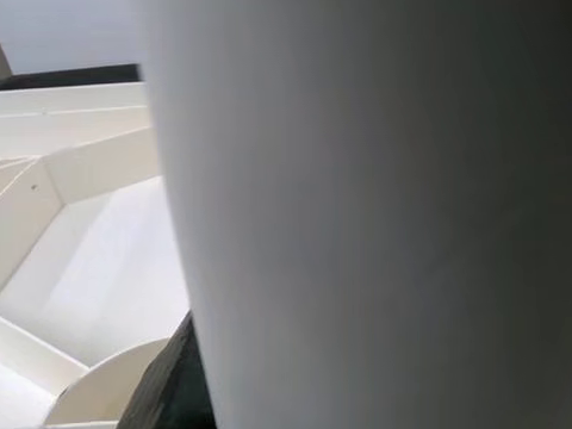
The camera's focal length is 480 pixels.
What's the spatial distance between the spot at column 452, row 260 and the spot at column 339, row 47 in meters? Answer in JSON.
=> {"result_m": 0.023}
What distance is there between the spot at column 447, row 267 and the spot at column 536, row 234 in meters? Answer in JSON.
=> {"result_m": 0.009}
What's the distance to the spot at column 424, row 403 from the camera position in meters? Answer in JSON.
=> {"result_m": 0.054}
Determine whether the spot at column 339, row 47 is positioned at a distance of less than 0.03 meters from the camera. Answer in JSON.
=> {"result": false}
Give the depth of the spot at column 536, row 234 relative to the camera. Measure in meters. Answer in JSON.
=> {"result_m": 0.044}
Judging from the image, how far is the spot at column 424, row 403 from the spot at column 552, row 316 in meters? Answer in JSON.
=> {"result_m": 0.017}
Distance from camera to the spot at column 452, row 260: does it exceed 0.024 meters? Answer in JSON.
=> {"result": true}
